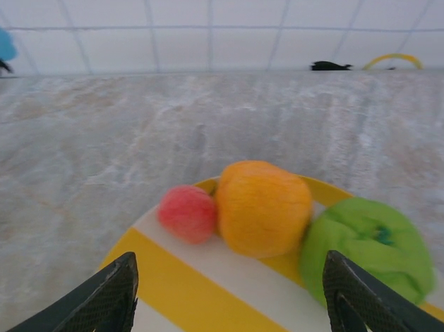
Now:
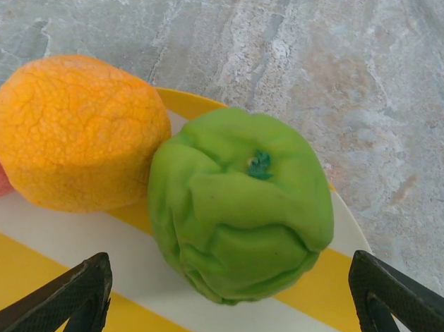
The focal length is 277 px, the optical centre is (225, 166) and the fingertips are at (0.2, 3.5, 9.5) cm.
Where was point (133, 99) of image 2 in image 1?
[300, 191]
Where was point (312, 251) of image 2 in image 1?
[423, 293]
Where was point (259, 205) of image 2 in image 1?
[389, 260]
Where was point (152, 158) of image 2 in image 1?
[309, 226]
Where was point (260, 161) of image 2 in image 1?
[384, 233]
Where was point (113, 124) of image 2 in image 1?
[293, 206]
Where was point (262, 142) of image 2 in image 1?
[384, 221]
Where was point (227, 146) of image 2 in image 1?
[361, 222]
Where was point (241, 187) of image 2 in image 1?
[377, 249]
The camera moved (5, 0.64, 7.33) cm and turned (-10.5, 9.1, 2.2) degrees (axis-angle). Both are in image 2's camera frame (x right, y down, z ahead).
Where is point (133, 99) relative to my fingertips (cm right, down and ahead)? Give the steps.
Same point in image 1: (300, 191)
Lens distortion: small
Without the rotation = (300, 191) rotated by (10.5, -9.1, -2.2) degrees = (254, 138)
Parallax in x = 254 − 133 = 121 px
Pixels from centre = 254 − 225 = 29 px
Depth = (focal length × move right − pixels from centre × move ahead) / parallax = (277 × 5 − 29 × 7.33) / 121 = (1385 − 212.57) / 121 = 1172.43 / 121 = 9.7 cm
Right of the camera = (x − centre x) × depth / focal length = (133 − 225) × 9.7 / 277 = -3.2 cm
Down from the camera = (y − centre y) × depth / focal length = (99 − 166) × 9.7 / 277 = -2.3 cm
Offset = (right, down, depth) − fingertips = (-3.2, -2.3, 9.7) − (0.2, 3.5, 9.5) = (-3.4, -5.8, 0.2) cm
Would closing now pinch that exact spot? no
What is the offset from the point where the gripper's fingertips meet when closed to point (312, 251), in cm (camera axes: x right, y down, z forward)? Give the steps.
Same point in image 1: (423, 293)
Lens distortion: small
Without the rotation = (423, 293) rotated by (10.5, -9.1, -2.2) degrees = (357, 222)
Parallax in x = 357 − 312 = 45 px
Pixels from centre = 357 − 225 = 132 px
Depth = (focal length × move right − pixels from centre × move ahead) / parallax = (277 × 5 − 132 × 7.33) / 45 = (1385 − 967.56) / 45 = 417.44 / 45 = 9.3 cm
Right of the camera = (x − centre x) × depth / focal length = (312 − 225) × 9.3 / 277 = 2.9 cm
Down from the camera = (y − centre y) × depth / focal length = (251 − 166) × 9.3 / 277 = 2.9 cm
Offset = (right, down, depth) − fingertips = (2.9, 2.9, 9.3) − (0.2, 3.5, 9.5) = (2.7, -0.6, -0.2) cm
Would closing now pinch that exact spot? maybe
